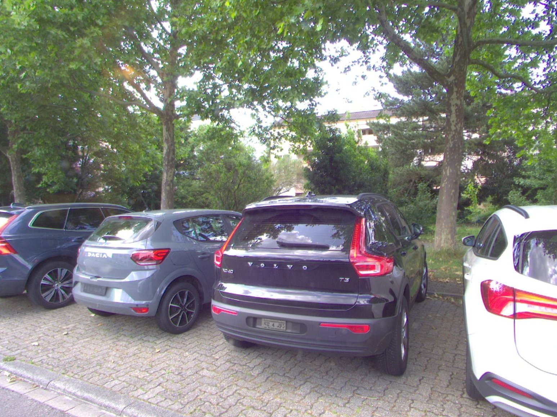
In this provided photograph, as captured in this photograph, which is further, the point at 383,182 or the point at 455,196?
the point at 383,182

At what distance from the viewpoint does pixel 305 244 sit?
112 inches

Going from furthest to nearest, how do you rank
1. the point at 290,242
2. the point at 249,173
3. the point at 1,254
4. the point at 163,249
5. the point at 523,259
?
the point at 249,173, the point at 1,254, the point at 163,249, the point at 290,242, the point at 523,259

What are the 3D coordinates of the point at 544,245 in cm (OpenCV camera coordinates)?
(155, 21, 204)

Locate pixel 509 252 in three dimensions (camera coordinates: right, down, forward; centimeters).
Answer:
(161, 29, 244)

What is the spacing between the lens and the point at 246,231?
3.19 metres

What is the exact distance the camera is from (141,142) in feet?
69.5

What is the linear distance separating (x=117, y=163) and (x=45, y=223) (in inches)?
791

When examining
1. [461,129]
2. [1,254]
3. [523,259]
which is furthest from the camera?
[461,129]

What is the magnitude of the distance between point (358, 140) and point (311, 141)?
2.82 metres

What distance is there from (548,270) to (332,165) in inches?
509

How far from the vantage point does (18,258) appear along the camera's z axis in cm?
524

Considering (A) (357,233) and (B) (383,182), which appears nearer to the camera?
(A) (357,233)

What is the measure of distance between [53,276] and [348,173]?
499 inches

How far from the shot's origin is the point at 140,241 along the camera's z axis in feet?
14.0

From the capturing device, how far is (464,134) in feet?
27.7

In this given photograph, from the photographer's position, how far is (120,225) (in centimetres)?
508

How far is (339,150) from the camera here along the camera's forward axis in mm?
15236

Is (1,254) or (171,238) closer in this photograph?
(171,238)

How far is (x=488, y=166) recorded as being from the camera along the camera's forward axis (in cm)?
2768

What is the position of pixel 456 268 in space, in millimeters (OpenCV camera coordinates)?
(3837, 1239, 7528)

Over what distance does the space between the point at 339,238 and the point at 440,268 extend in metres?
5.69

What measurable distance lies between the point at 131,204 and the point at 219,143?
95.0 ft
